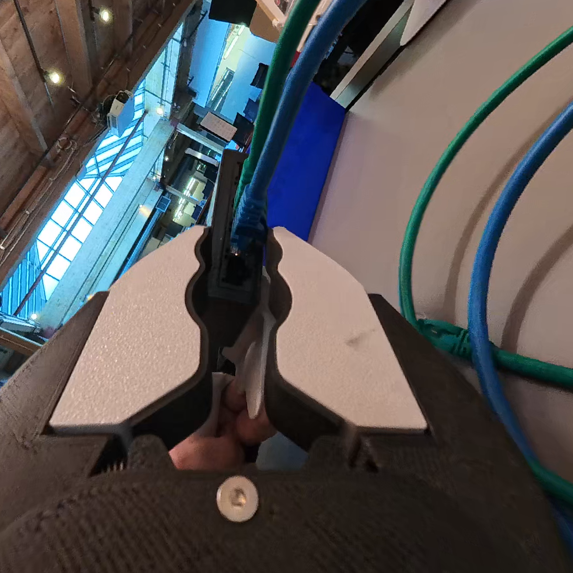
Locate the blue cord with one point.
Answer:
(286,110)

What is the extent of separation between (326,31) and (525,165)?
0.109 m

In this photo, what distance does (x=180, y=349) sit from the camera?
7.7 cm

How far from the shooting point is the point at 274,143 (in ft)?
0.328

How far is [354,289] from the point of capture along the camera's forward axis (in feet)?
0.326

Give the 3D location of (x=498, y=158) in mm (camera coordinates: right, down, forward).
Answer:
(108, -69, 196)

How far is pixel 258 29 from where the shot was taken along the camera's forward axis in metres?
1.808

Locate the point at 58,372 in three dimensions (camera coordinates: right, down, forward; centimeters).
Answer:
(-4.7, 1.7, 6.8)

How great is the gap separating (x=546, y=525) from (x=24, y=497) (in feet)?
0.253

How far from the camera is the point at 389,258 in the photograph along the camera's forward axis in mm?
245

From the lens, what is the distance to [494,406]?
13.3 cm

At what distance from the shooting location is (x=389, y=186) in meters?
0.290

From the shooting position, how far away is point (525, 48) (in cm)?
21.5
